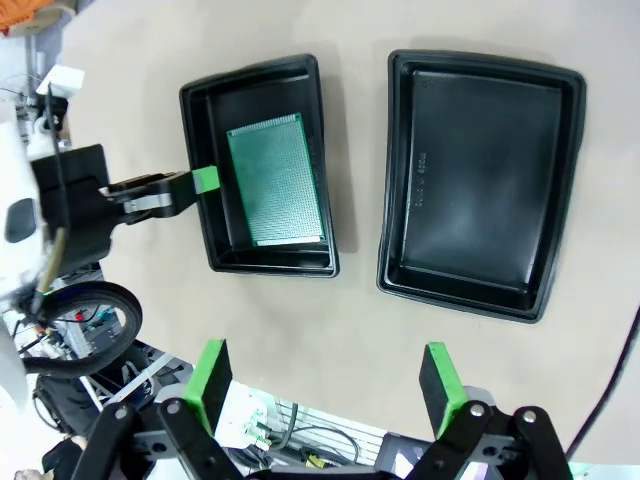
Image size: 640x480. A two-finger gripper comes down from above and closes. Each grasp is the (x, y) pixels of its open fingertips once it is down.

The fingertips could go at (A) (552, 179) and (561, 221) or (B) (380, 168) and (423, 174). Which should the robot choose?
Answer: B

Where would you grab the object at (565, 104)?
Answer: [[536, 196], [576, 204]]

